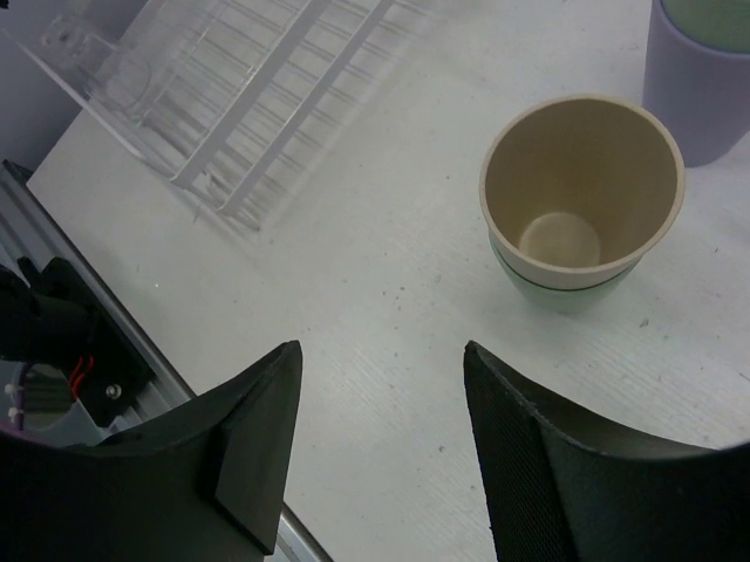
Would choosing the purple cup near x=696, y=84 be an error if the request was for whichever of the purple cup near x=696, y=84 and the tan-brown cup near x=581, y=190 is further right in the image?

no

Should the camera pan left to bring the tan-brown cup near x=581, y=190 to the centre of the shot?

no

Splitting the image down the middle and listing items per half, on which half's list, left or right, does the purple cup near x=696, y=84 appear?

right

